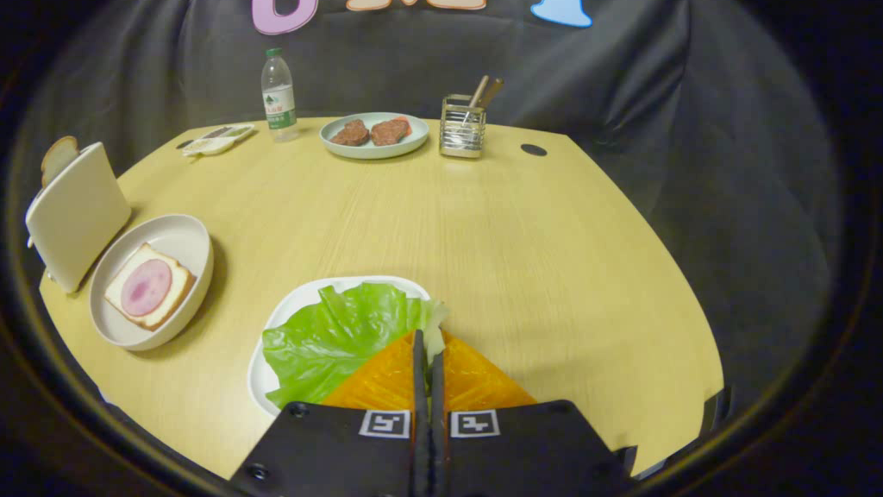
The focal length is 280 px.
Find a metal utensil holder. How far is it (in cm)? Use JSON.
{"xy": [463, 127], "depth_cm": 44.9}
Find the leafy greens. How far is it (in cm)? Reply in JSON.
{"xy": [332, 336], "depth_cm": 16.5}
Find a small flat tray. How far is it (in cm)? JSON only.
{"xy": [218, 139], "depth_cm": 52.1}
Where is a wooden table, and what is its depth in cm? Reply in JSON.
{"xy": [427, 223], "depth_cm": 33.3}
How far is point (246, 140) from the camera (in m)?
0.552
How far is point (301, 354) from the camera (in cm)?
15.2
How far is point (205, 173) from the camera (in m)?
0.433
